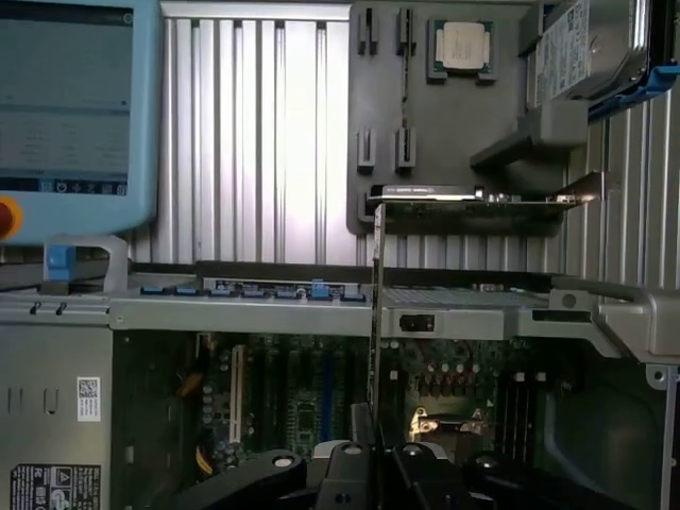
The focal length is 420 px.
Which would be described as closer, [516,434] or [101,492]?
[101,492]

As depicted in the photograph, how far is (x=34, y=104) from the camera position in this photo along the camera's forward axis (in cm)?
36.0

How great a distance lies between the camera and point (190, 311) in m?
0.23

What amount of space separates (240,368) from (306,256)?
118mm

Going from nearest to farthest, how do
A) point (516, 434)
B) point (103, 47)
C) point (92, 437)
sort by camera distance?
point (92, 437) → point (103, 47) → point (516, 434)

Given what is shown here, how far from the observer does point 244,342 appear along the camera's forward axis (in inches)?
15.19

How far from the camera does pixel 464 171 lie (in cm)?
39.8

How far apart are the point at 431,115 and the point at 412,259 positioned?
0.14m

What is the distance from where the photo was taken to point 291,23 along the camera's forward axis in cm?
39.6

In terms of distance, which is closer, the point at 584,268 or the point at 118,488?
the point at 118,488

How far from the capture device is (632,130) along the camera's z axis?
407mm

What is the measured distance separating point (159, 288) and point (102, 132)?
19.4cm

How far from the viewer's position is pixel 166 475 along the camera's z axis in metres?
0.33

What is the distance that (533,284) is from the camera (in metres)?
0.38

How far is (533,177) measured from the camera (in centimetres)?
40.0

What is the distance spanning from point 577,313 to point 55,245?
312mm

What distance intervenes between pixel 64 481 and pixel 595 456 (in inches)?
14.50

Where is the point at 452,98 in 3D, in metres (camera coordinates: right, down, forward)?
(0.107, -0.153, 0.394)

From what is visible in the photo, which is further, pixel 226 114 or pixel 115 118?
pixel 226 114

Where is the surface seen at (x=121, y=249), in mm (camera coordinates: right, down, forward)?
(-140, -7, 267)

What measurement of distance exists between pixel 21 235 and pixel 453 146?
1.288 ft

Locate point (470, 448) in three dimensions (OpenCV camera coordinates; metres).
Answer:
(0.124, 0.179, 0.392)

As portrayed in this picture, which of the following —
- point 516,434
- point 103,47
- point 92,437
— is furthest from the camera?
point 516,434
